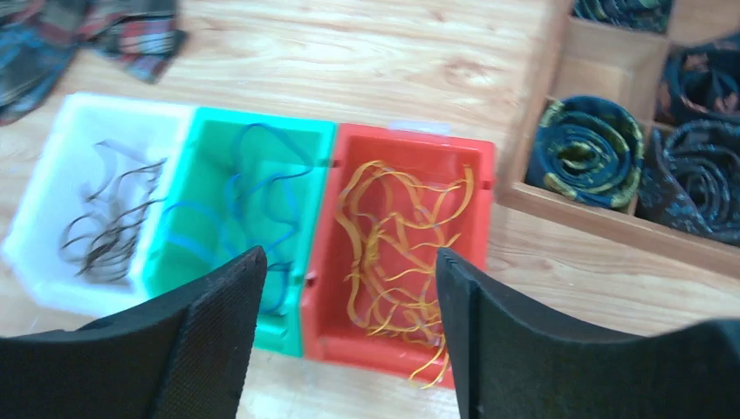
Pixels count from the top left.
[request] Which is the closer one to the gripper tips, the white plastic bin located at <142, 124> or the green plastic bin located at <204, 174>?
[reply] the green plastic bin
